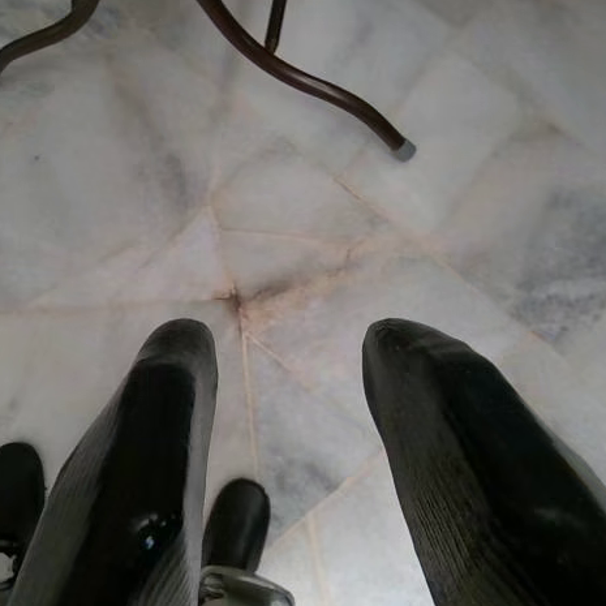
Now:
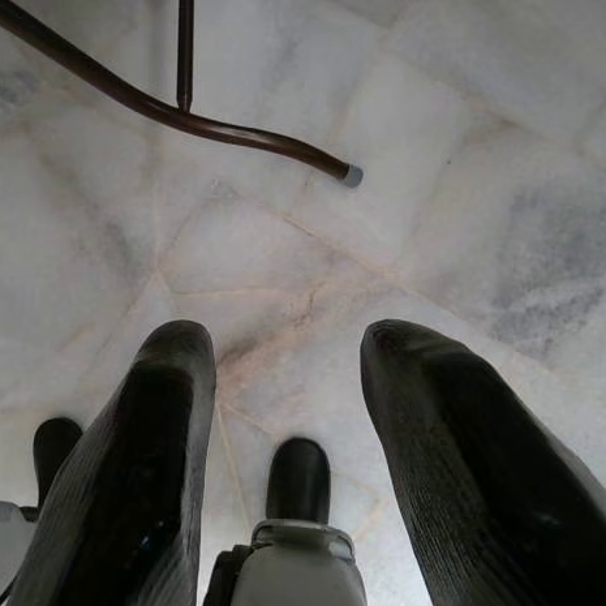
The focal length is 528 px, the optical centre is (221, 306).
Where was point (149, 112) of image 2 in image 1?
[240, 46]
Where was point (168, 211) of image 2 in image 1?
[227, 154]
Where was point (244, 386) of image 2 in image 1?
[272, 322]
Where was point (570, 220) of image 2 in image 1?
[599, 225]
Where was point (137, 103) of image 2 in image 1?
[231, 32]
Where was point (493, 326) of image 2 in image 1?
[514, 306]
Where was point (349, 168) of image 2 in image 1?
[404, 142]
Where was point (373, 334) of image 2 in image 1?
on the gripper
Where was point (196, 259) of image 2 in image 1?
[246, 201]
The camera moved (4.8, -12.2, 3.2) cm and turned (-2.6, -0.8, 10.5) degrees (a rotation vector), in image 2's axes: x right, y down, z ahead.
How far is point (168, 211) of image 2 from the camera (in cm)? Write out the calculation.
Same point in image 1: (227, 154)
Lens distortion: small
Corrected for the turn = (227, 154) rotated by (2.6, 0.8, -10.5) degrees = (204, 129)
Shift in y = 129 − 211 = -82 px
Pixels from centre = 129 − 306 = -177 px
Depth = (focal length × move down − pixels from centre × move ahead) ÷ shift = (528 × (-12.2) − (-177) × 3.2) ÷ (-82) = (-6441.6 − (-566.4)) ÷ (-82) = -5875.2 ÷ (-82) = 71.6 cm
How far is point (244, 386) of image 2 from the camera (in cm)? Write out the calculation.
Same point in image 1: (272, 322)
Lens distortion: small
Corrected for the turn = (272, 322) rotated by (2.6, 0.8, -10.5) degrees = (279, 288)
Shift in y = 288 − 386 = -98 px
Pixels from centre = 288 − 306 = -18 px
Depth = (focal length × move down − pixels from centre × move ahead) ÷ shift = (528 × (-12.2) − (-18) × 3.2) ÷ (-98) = (-6441.6 − (-57.6)) ÷ (-98) = -6384 ÷ (-98) = 65.1 cm
